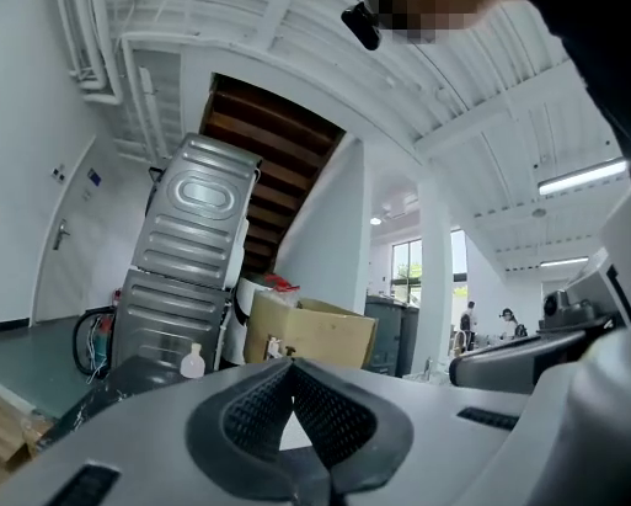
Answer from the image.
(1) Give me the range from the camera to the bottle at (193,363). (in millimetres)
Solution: 450
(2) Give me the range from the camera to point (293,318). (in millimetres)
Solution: 714
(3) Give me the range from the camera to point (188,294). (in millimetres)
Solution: 740
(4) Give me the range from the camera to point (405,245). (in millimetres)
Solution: 4284
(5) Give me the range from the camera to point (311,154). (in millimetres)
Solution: 1834
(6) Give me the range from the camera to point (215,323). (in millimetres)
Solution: 785
